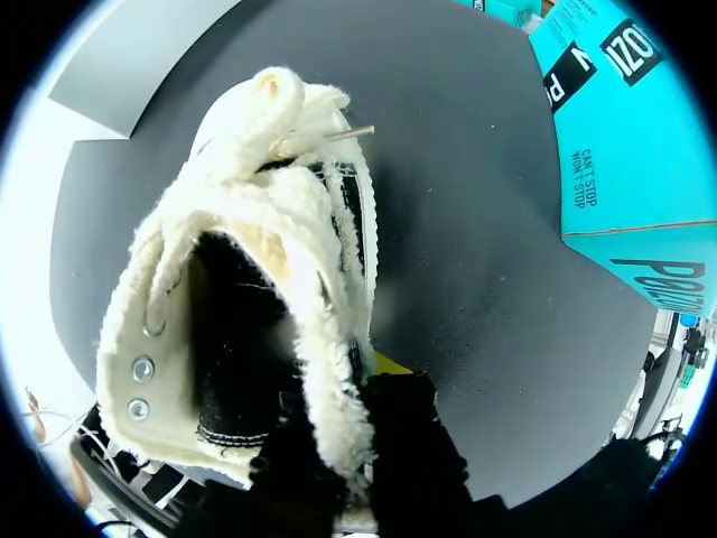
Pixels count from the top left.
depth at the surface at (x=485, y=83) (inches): 5.0
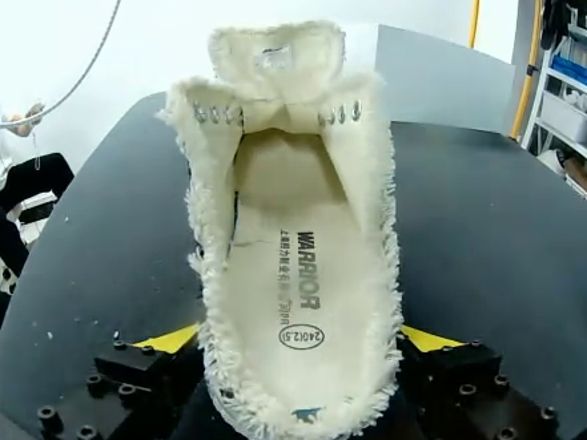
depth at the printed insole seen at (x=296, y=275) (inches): 5.0
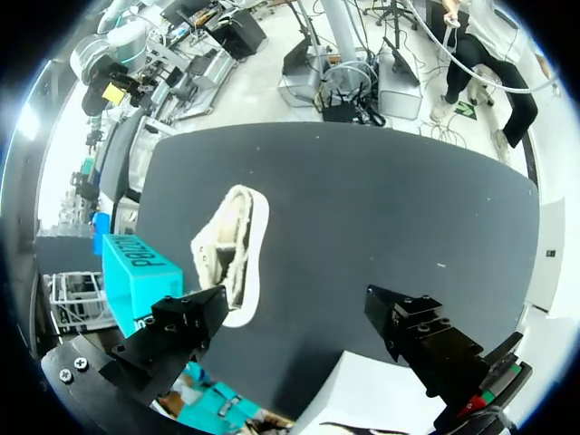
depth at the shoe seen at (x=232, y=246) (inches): 11.1
